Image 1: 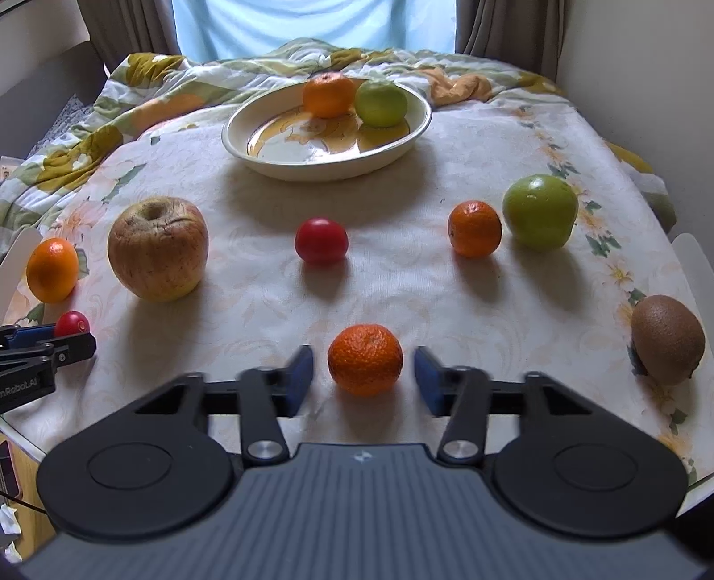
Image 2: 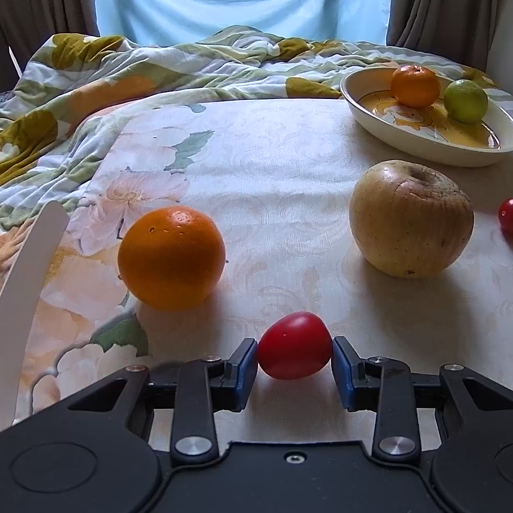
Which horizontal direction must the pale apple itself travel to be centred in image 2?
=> Left
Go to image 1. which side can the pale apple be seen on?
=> Left
